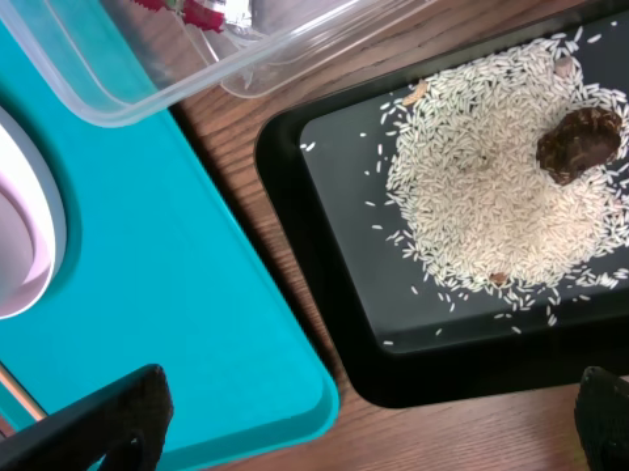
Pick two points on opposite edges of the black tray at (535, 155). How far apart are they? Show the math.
Real size ≈ 19.0 cm
Edges: (517, 31), (568, 380)
Apparent size = sqrt((568 - 517)^2 + (380 - 31)^2) = 353 px
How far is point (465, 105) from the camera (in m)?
0.224
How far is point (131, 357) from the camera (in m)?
0.337
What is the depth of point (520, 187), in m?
0.230
